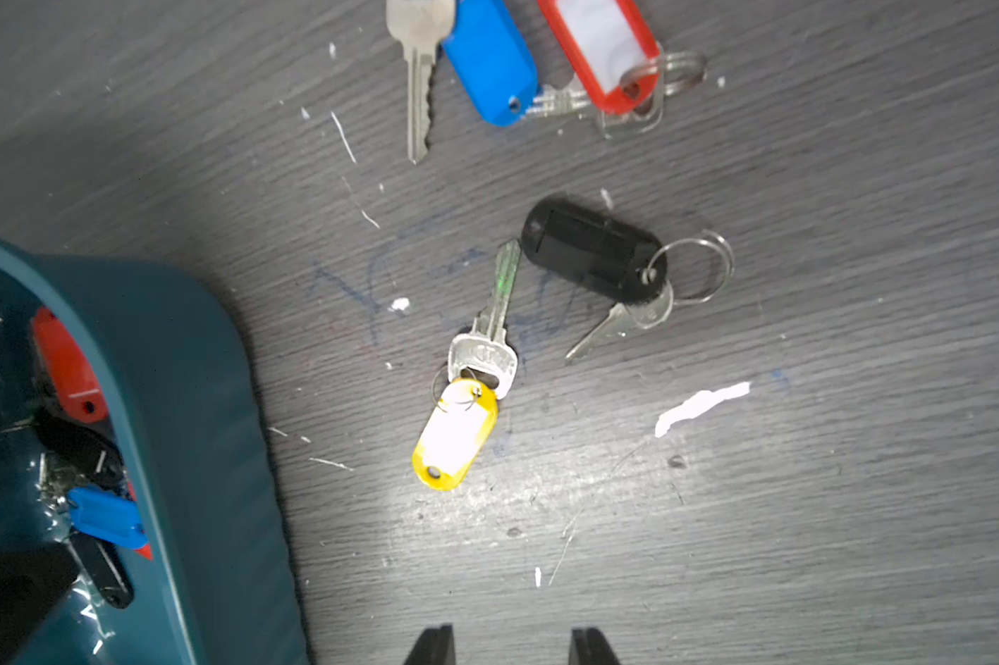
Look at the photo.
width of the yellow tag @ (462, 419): 0.02 metres
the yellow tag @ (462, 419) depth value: 0.18 metres
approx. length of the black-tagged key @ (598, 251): 0.05 metres
